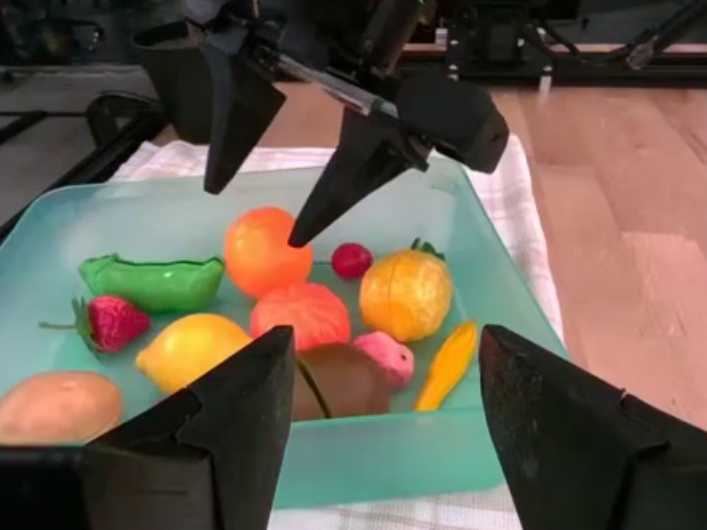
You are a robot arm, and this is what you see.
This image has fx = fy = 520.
Input: Which side edge, right or left, could the green pea pod reach only after the longer sideways trip?
A. left B. right
Output: B. right
Input: In the picture, if the strawberry at [109, 324] slid a little to the right, would the sideways gap between the strawberry at [109, 324] and the orange at [268, 264] widen?
A. no B. yes
Output: A. no
Input: I want a half-size crop that includes the green pea pod. Which half do I discard, left or right?
A. right B. left
Output: A. right
Input: Approaching the orange at [268, 264] to sweep it apart from the strawberry at [109, 324]: come at it from the left or right, in camera terms?
A. right B. left
Output: B. left
